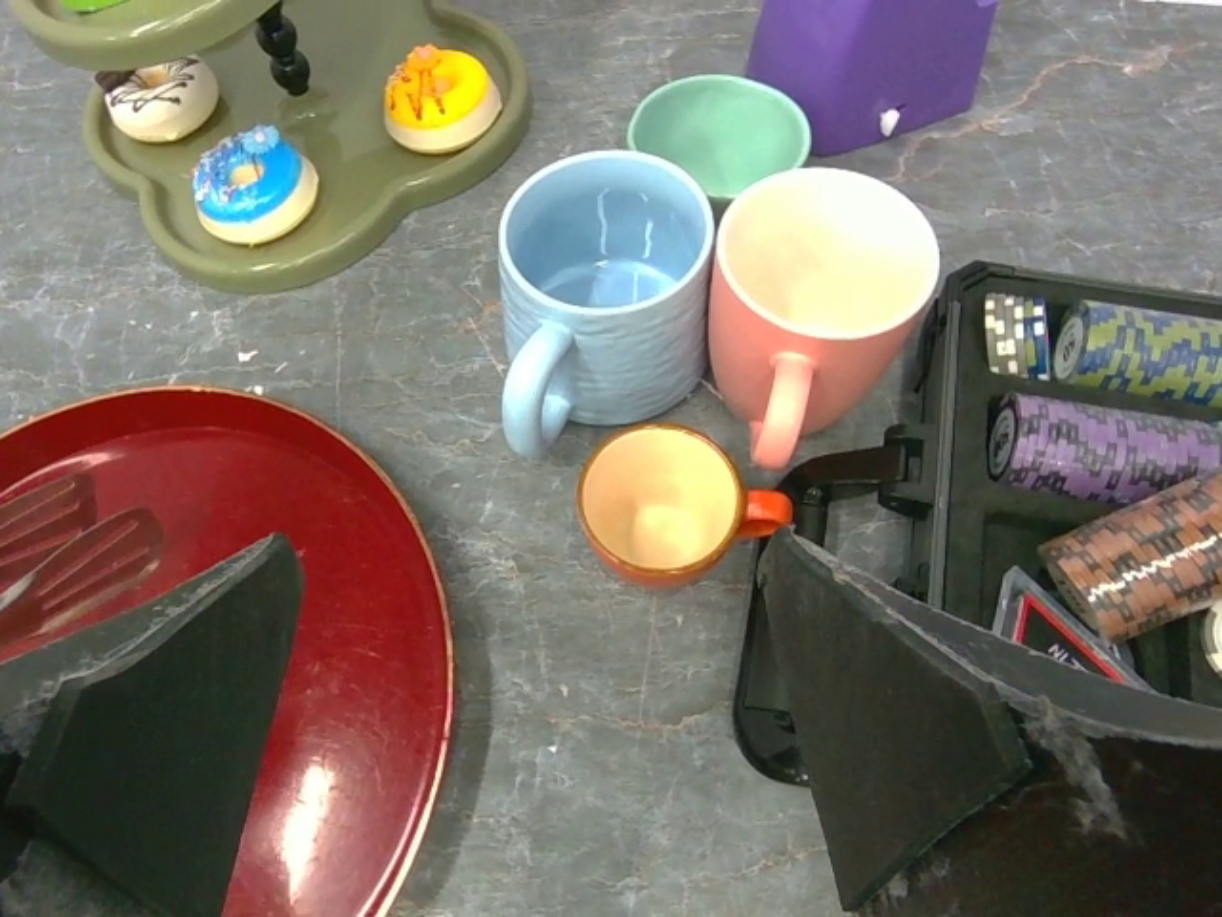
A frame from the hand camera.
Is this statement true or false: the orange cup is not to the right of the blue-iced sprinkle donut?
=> False
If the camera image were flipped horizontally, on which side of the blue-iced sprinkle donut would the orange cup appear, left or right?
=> Left
